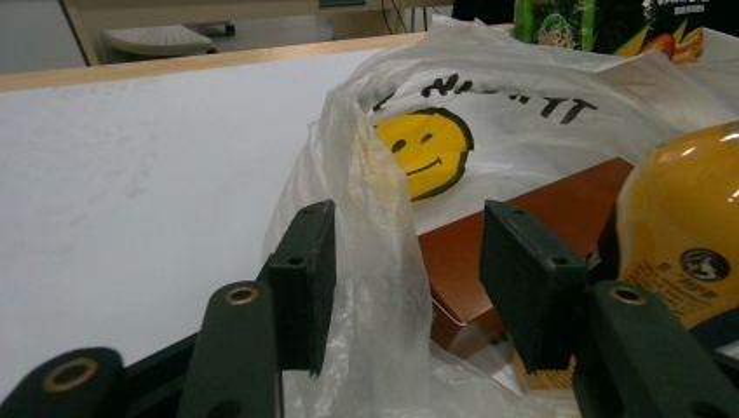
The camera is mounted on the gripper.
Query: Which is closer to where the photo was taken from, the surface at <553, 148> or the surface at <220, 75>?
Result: The surface at <553, 148>.
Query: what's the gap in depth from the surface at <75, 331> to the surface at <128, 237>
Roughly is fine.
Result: 0.04 m.
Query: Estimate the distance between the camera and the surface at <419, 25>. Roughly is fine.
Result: 1.78 m.
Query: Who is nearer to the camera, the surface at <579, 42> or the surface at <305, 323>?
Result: The surface at <305, 323>.
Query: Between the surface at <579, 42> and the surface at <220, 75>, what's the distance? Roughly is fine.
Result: 0.37 m.
